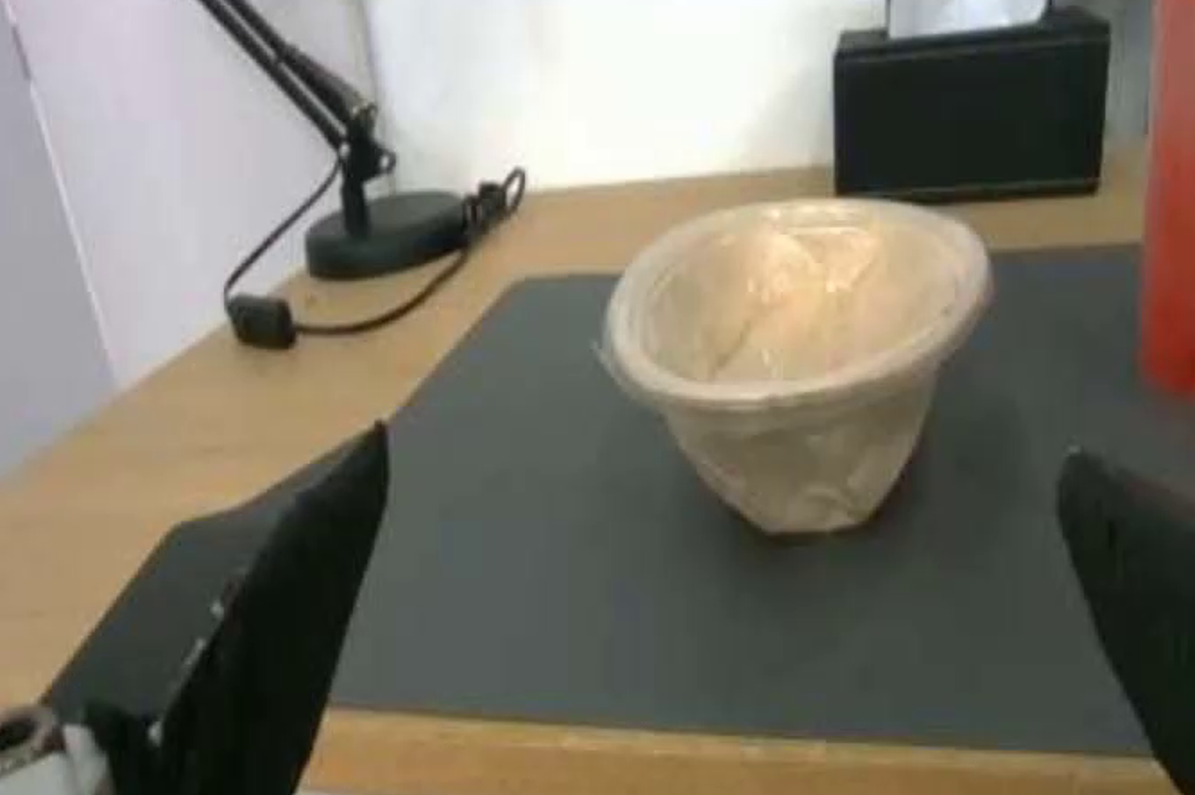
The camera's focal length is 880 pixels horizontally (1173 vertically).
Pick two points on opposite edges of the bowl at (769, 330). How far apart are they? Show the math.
Real span ≈ 13.8 cm
Opposite edges: (631, 263), (929, 408)
Span in pixels = sqrt((929 - 631)^2 + (408 - 263)^2) = 331 px
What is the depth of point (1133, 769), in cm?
23.7
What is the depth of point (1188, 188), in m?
0.358
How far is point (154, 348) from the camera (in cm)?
102.0
